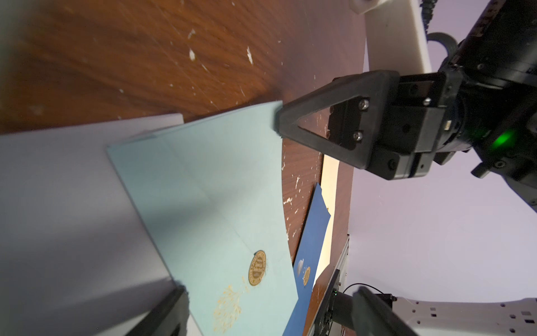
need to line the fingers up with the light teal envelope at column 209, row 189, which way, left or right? Left
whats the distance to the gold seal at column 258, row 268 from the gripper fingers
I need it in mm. 65 mm
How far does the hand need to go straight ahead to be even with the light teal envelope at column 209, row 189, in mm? 30 mm
